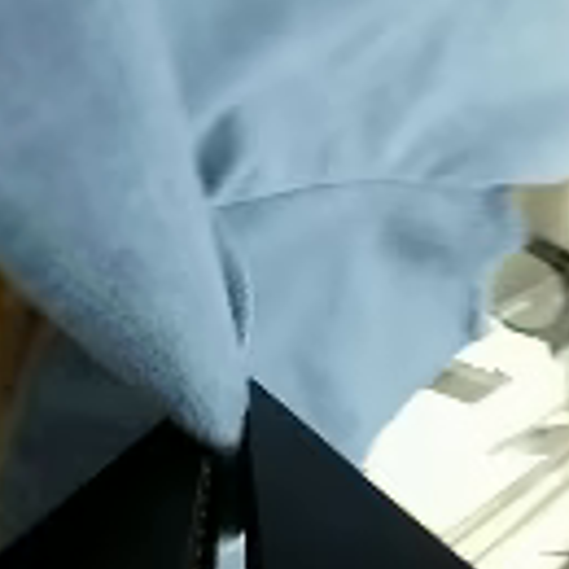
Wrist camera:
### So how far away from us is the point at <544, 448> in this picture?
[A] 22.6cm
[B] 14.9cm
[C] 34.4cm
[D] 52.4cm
D

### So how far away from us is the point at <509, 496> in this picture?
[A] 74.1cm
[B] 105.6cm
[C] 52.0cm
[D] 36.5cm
C

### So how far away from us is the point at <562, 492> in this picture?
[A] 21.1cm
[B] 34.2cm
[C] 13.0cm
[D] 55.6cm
D

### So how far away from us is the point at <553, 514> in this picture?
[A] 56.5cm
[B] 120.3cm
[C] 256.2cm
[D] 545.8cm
A

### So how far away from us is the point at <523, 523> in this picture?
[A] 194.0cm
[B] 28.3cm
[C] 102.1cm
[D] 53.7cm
D

